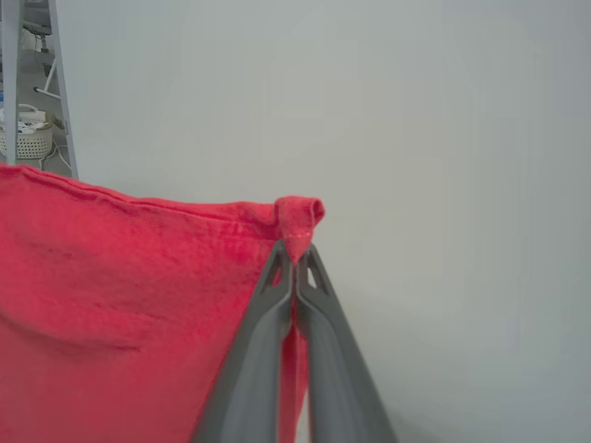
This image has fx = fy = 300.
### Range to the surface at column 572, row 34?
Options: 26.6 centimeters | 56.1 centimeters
26.6 centimeters

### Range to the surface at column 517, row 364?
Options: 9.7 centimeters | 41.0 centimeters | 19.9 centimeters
41.0 centimeters

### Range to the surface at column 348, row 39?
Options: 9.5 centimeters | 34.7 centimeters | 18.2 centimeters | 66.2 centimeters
34.7 centimeters

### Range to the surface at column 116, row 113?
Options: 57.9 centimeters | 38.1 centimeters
57.9 centimeters

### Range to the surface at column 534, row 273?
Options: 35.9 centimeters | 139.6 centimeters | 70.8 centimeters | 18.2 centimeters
35.9 centimeters

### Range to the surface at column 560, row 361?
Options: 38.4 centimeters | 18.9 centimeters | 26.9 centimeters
38.4 centimeters

